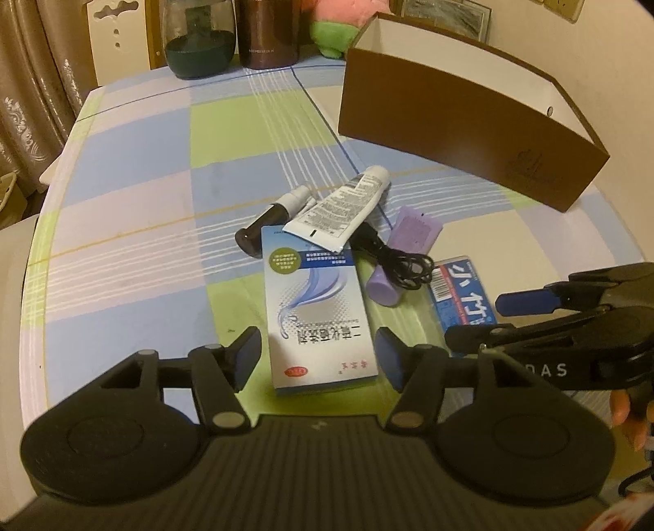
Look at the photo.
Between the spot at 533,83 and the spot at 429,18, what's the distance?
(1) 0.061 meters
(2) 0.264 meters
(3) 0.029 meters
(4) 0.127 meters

(2) 0.264 meters

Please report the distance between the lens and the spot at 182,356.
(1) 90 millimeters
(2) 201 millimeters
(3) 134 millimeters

(2) 201 millimeters

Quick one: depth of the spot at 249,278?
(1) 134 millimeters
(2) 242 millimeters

(2) 242 millimeters

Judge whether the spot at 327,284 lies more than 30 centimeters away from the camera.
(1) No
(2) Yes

(1) No

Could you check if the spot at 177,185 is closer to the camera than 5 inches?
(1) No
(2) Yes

(1) No

